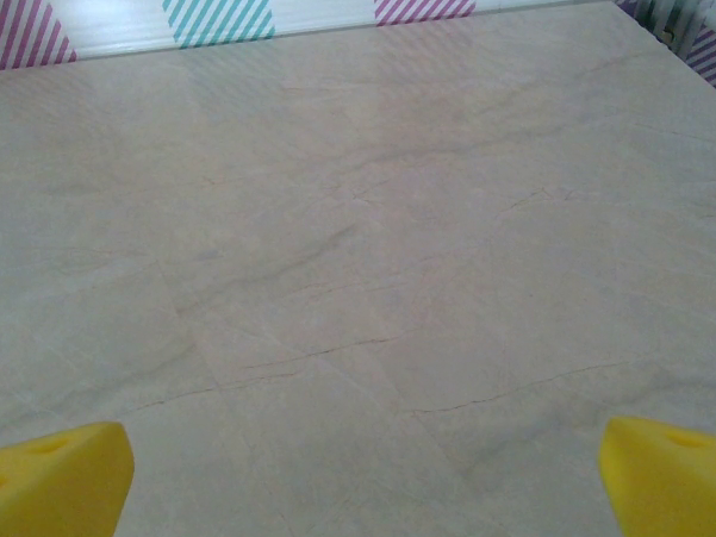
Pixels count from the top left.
What's the distance from my viewpoint to the surface at (230, 8)?
about 15.3 inches
Tell me the distance between the camera and the surface at (315, 141).
about 11.5 inches
Find the depth of the surface at (254, 51).
about 15.1 inches
camera to the surface at (36, 31) distance pls
about 15.3 inches
What's the z-distance of the surface at (536, 131) from the camera?
about 11.1 inches
If you stretched a string from the surface at (647, 48) straight to the surface at (36, 31), how long would it be?
about 19.1 inches
Let me know the depth of the surface at (647, 48).
about 13.4 inches
